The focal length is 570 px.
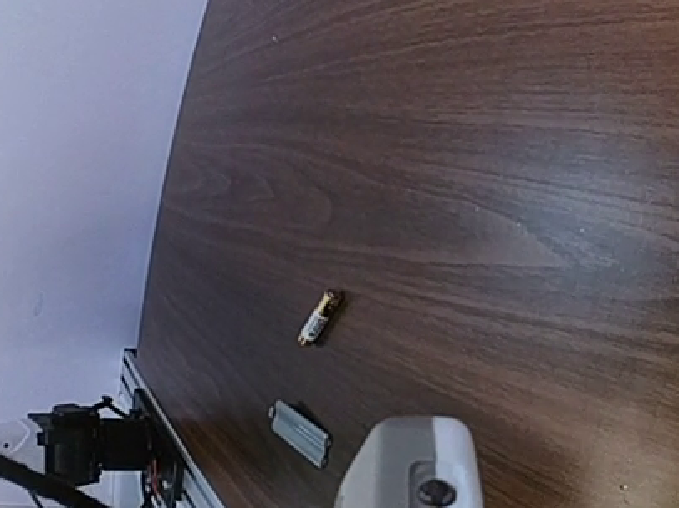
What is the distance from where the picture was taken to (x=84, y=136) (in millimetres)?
714

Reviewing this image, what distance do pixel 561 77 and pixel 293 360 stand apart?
0.252 metres

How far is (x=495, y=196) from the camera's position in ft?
0.817

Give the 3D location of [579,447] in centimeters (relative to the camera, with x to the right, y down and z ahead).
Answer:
(9.1, 7.5, 19.6)

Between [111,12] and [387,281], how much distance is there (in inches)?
24.92

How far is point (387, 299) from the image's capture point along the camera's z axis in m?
0.306

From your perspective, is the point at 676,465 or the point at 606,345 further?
the point at 606,345

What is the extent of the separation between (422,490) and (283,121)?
400 millimetres

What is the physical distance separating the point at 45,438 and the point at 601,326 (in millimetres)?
543

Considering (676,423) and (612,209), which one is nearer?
(676,423)

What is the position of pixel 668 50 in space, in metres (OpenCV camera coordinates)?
(0.124, -0.077, 0.181)

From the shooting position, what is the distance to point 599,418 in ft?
0.625

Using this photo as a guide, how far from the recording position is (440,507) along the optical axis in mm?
70

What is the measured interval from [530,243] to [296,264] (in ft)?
0.653

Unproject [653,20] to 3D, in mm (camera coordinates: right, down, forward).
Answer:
(122, -92, 186)

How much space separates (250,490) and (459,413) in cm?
23.7

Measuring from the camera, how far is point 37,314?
2.356ft

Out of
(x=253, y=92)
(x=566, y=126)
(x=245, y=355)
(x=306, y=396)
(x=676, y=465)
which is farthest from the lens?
(x=253, y=92)

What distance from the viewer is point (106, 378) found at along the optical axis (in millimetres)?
783

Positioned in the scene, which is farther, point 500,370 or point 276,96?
point 276,96

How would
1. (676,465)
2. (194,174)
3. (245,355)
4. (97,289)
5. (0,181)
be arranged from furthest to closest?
(97,289)
(0,181)
(194,174)
(245,355)
(676,465)

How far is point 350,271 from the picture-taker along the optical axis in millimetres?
338

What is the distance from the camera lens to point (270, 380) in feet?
1.336
